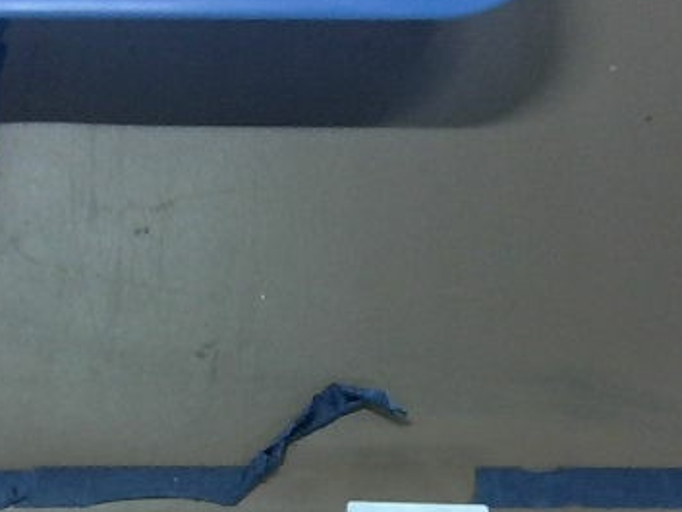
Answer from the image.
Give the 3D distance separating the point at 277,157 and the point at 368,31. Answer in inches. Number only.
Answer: 2.0
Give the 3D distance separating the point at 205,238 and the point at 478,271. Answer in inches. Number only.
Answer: 2.9
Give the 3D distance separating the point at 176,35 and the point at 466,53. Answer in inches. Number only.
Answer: 3.4
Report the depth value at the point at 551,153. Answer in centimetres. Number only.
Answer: 25.9
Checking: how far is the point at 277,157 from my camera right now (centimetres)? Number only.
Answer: 25.5
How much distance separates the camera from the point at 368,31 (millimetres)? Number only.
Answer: 273
